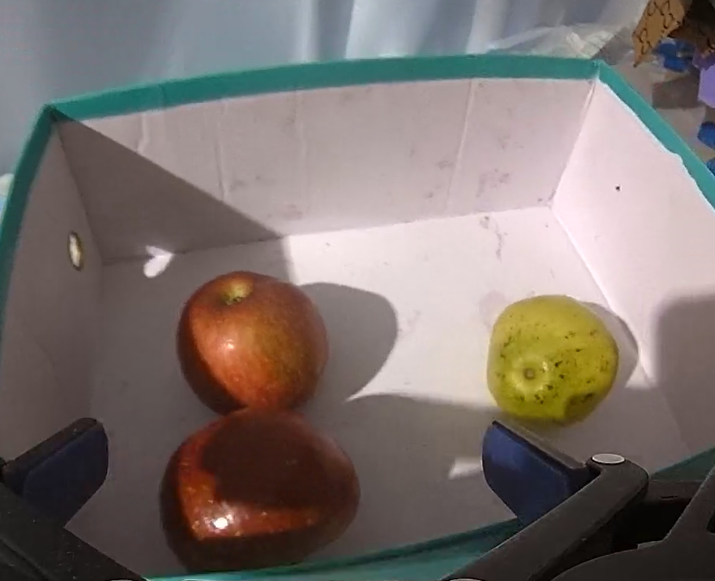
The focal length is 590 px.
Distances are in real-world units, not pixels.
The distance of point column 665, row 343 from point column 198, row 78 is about 0.260 m.
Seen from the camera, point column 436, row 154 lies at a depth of 0.309 m.
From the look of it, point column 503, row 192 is 0.344 m from the camera.
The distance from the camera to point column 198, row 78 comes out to 0.239 m.
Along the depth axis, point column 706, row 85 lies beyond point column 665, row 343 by 0.106 m.
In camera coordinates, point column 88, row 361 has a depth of 0.257 m.
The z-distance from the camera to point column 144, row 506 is 0.223 m.
